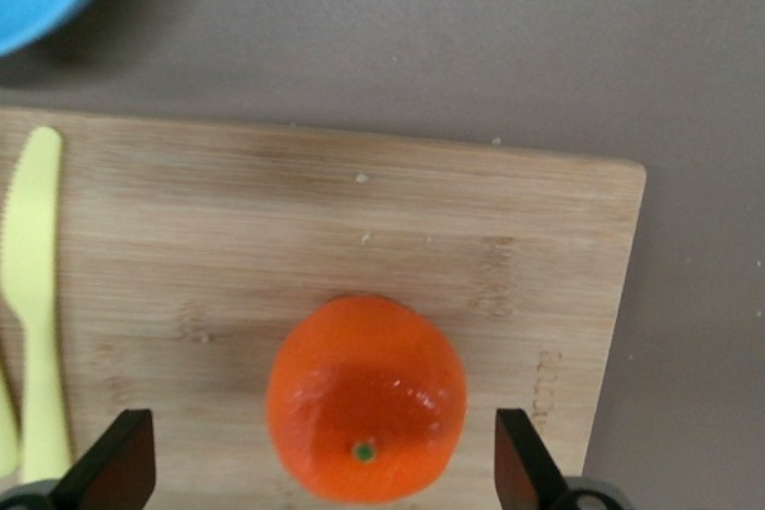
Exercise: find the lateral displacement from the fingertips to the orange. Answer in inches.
0.5 inches to the right
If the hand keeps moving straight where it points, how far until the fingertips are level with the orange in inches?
1.0 inches
